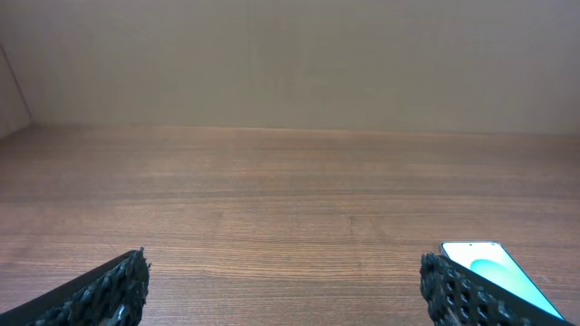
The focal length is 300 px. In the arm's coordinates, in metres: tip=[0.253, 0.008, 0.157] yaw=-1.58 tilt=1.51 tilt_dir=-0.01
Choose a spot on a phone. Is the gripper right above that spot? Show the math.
Phone: at (482, 256)
Going straight down, the gripper lands: below the picture
Error right in the picture ≈ 0.213 m
Error up in the picture ≈ 0.160 m
Picture right, in the arm's axes = (cos(yaw), sin(yaw)) = (cos(-1.58), sin(-1.58)) = (-0.009, -1.000)
Picture up, in the arm's axes = (-sin(yaw), cos(yaw)) = (1.000, -0.009)
Move = error right × picture right + error up × picture up = 0.213 × (-0.009, -1.000) + 0.160 × (1.000, -0.009) = (0.158, -0.214) m
New position = tip + move = (0.253, 0.008) + (0.158, -0.214) = (0.411, -0.206) m
Length of the move = √(0.158² + (-0.214)²) = 0.266 m
Lined up (within 0.02 m)? 0.266 ≥ 0.02, so no
